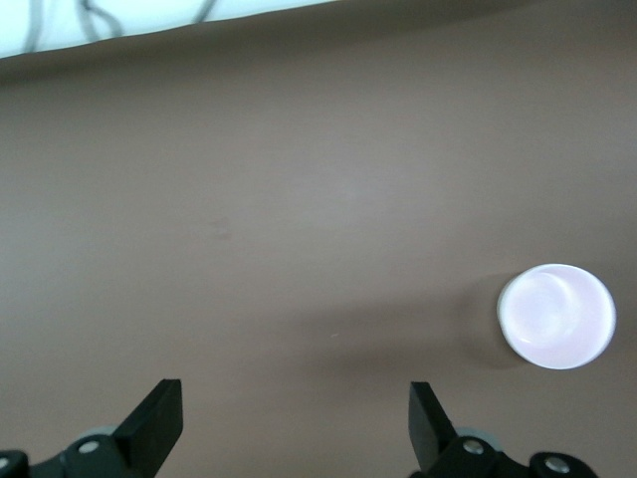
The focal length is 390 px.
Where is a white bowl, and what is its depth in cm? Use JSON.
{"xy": [555, 309], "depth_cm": 46.8}
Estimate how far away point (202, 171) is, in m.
0.518
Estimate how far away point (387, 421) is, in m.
0.500
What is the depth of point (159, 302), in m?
0.527
